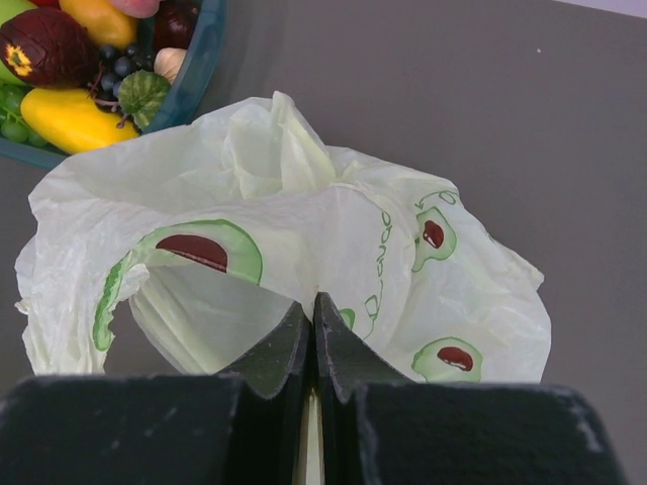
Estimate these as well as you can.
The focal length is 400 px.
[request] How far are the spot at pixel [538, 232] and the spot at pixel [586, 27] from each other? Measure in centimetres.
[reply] 24.3
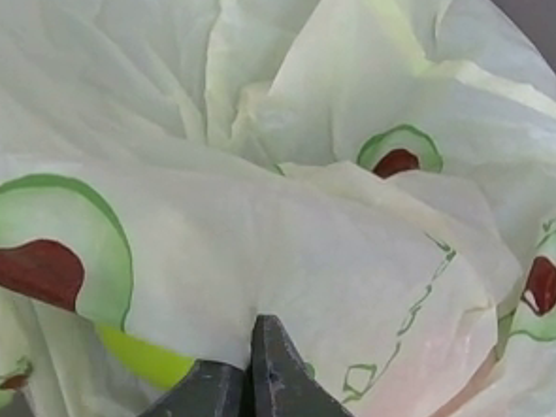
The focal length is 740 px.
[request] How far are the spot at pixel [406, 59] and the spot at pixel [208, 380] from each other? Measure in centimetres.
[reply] 20.4
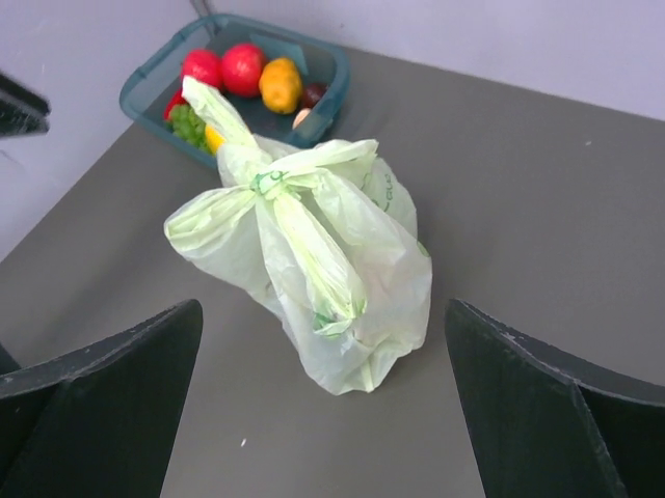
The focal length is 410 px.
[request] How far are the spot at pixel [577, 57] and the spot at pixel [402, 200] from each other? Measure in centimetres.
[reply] 30.5
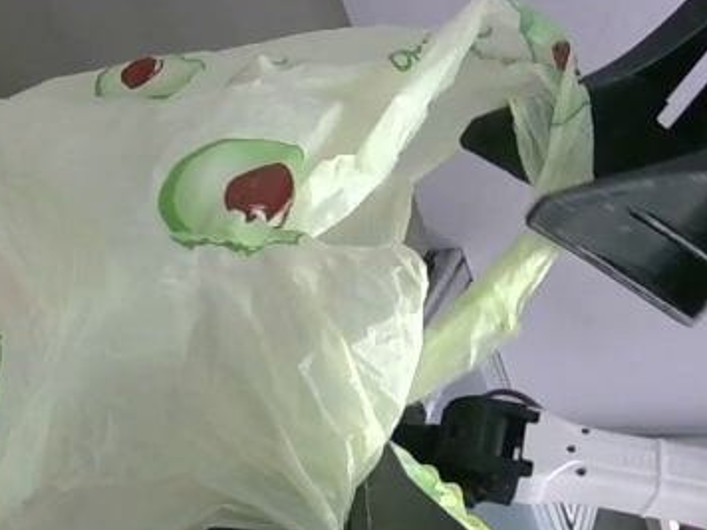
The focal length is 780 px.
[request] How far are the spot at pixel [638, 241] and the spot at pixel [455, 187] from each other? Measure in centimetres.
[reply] 61.6
